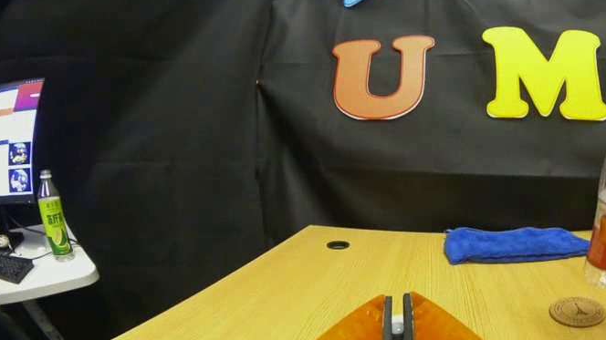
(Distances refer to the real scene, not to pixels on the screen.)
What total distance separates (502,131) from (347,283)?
531 mm

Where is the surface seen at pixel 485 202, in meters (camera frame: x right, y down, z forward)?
(0.433, 0.092, 0.598)

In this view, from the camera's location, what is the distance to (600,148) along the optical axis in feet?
1.377

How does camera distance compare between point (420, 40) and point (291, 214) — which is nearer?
point (420, 40)

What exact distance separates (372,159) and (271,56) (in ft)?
1.817

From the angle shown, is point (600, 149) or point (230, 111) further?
point (230, 111)

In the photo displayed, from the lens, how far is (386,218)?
75.4cm

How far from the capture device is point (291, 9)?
37.45 inches

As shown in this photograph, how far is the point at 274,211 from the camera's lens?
37.95 inches

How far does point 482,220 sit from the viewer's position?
0.607 metres

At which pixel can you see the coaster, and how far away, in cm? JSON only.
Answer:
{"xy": [576, 312], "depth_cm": 21.4}

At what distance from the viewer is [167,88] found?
739 millimetres

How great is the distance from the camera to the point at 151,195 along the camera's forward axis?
72.1 centimetres

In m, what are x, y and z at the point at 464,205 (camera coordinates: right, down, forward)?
(0.391, 0.101, 0.627)

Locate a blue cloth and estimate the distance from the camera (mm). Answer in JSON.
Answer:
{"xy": [512, 244], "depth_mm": 456}

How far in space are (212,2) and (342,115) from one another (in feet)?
2.083

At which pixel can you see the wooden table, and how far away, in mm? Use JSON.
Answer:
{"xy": [255, 310], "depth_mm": 370}

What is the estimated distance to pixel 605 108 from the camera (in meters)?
0.402

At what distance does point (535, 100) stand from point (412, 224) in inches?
19.31

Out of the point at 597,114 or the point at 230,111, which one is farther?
the point at 230,111

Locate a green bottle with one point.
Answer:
[54,216]
